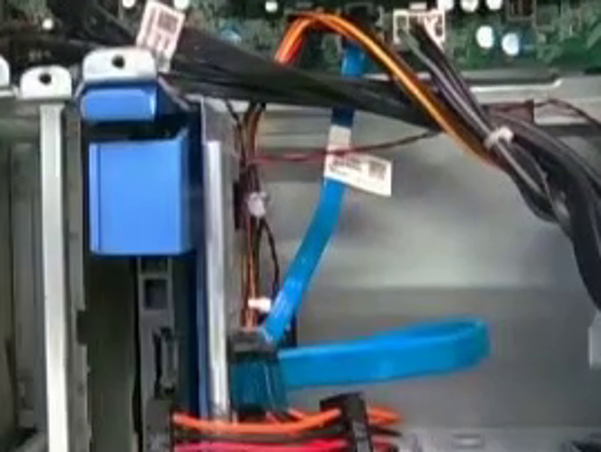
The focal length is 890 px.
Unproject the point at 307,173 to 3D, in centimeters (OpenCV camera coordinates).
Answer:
(0.2, -2.1, 36.2)

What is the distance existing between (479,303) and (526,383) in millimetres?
37

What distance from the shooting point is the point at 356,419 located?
0.221 metres

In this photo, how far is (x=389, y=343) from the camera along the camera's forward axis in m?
0.239

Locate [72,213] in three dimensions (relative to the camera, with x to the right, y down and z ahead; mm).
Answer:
(-56, -3, 214)

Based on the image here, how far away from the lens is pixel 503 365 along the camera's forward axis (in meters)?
0.364

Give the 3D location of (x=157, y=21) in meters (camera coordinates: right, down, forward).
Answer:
(-0.045, -0.064, 0.272)

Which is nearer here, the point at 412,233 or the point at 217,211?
the point at 217,211

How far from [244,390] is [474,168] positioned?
169 mm

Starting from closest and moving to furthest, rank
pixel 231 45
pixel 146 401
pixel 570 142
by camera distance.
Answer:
pixel 146 401, pixel 231 45, pixel 570 142

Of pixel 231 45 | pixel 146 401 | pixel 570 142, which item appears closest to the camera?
pixel 146 401

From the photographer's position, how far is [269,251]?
338 mm

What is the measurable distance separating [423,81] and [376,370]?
4.13 inches

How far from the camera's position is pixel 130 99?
0.201 m

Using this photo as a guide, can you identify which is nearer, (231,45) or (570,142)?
(231,45)

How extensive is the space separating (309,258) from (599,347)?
101mm

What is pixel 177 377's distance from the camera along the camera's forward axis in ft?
0.697

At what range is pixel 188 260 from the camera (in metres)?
0.217

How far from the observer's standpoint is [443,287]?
0.364m

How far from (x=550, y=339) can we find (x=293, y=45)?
0.518 feet

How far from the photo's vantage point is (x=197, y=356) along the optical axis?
0.220 m

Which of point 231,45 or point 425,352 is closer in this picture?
point 425,352
